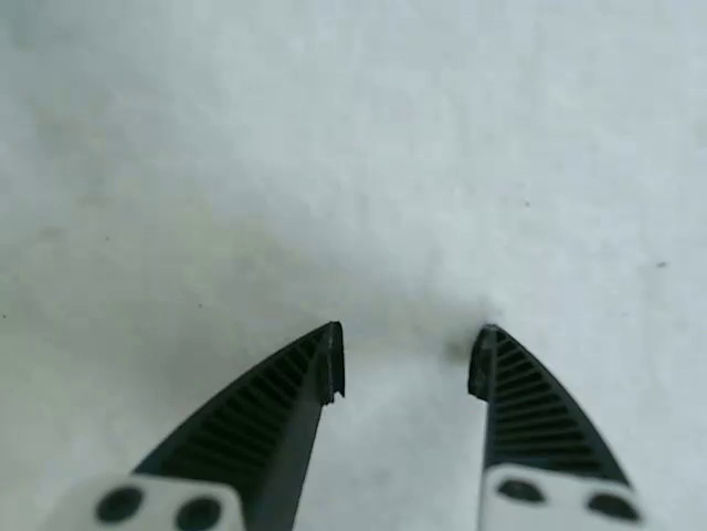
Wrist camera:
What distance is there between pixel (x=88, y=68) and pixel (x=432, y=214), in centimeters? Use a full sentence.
Pixel (x=88, y=68) and pixel (x=432, y=214) sit about 8 centimeters from each other.
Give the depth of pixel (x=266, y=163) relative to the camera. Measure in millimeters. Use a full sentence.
From the lens, pixel (x=266, y=163) is about 109 millimeters away.
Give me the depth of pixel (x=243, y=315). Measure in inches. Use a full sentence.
Seen from the camera, pixel (x=243, y=315) lies at a depth of 5 inches.
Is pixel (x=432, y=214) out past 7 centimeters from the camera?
Yes.
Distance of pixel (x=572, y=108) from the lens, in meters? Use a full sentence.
From the viewpoint of this photo, pixel (x=572, y=108) is 0.10 meters away.
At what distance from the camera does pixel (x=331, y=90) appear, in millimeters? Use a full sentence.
Pixel (x=331, y=90) is at a depth of 104 millimeters.
